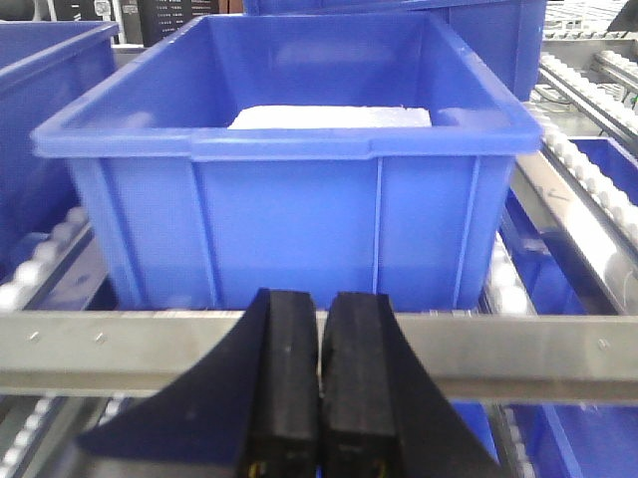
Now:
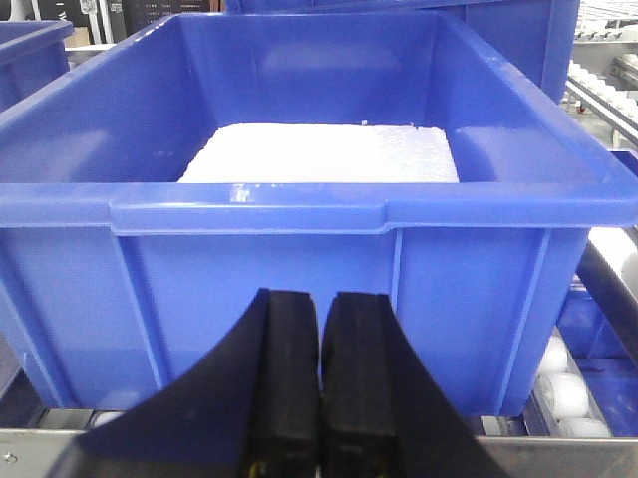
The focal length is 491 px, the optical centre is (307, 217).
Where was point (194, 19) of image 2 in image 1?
[220, 19]
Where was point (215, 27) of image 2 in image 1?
[238, 26]
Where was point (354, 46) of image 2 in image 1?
[355, 42]
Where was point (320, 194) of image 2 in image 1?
[327, 133]
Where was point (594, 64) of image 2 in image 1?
[575, 60]
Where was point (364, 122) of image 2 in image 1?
[364, 108]
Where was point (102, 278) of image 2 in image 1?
[175, 199]
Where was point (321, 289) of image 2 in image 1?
[327, 206]
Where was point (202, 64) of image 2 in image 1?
[226, 58]
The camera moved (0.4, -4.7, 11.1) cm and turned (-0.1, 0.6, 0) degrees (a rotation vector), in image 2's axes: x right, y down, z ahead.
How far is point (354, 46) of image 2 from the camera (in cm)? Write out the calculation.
Match in image 1: (355, 42)
Lens distortion: small
Without the rotation = (355, 42) rotated by (0.1, -0.6, 0) degrees = (350, 41)
Parallax in y = 41 - 46 = -5 px, too small to triangulate
Depth by eye ≈ 62.3 cm
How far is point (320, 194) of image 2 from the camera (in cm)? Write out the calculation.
Match in image 1: (327, 133)
Lens distortion: small
Without the rotation = (327, 133) rotated by (0.1, -0.6, 0) degrees = (322, 132)
Parallax in y = 132 - 194 = -62 px
Pixels from centre = 132 - 217 = -85 px
Depth = (focal length * move down - pixels from centre * move ahead) / parallax = (491 * (-4.7) - (-85) * 11.1) / (-62) = (-2307.7 - (-943.5)) / (-62) = -1364.2 / (-62) = 22.0 cm
